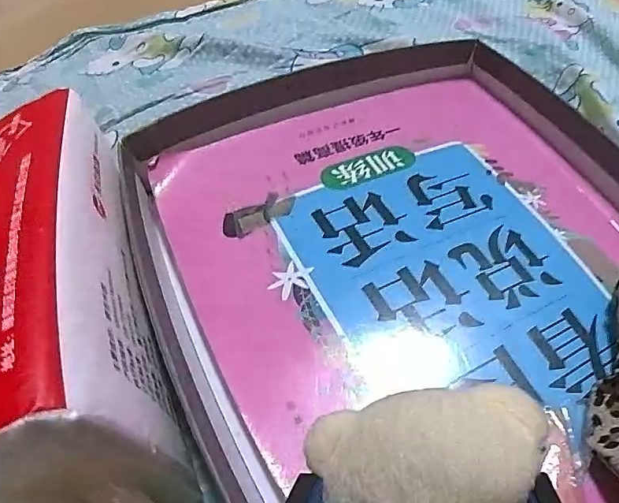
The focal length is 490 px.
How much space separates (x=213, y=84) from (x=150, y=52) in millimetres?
104

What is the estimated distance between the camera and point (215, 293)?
202 millimetres

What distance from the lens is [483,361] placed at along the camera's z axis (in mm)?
170

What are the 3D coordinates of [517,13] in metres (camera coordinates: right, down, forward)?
(0.170, -0.229, 0.380)

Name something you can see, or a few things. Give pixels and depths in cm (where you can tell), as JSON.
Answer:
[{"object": "red tissue pack", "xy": [11, 274]}, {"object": "pink book", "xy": [383, 258], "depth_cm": 20.5}, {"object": "tray", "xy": [572, 122], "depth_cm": 23.3}]

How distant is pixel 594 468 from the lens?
0.136m

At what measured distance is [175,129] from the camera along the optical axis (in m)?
0.249

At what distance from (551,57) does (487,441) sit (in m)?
0.302

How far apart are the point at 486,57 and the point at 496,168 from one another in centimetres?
9.2

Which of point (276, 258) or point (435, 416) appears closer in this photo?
point (435, 416)

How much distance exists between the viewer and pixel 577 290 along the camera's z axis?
187 mm

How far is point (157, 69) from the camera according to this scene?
0.364 metres

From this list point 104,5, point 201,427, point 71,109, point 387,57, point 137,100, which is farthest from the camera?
point 104,5

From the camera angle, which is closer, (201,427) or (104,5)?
(201,427)

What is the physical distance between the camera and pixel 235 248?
216 mm

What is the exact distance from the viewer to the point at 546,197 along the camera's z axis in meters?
0.224

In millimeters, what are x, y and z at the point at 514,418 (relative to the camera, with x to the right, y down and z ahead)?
(47, 38, 100)

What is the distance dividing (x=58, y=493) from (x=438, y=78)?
0.293 m
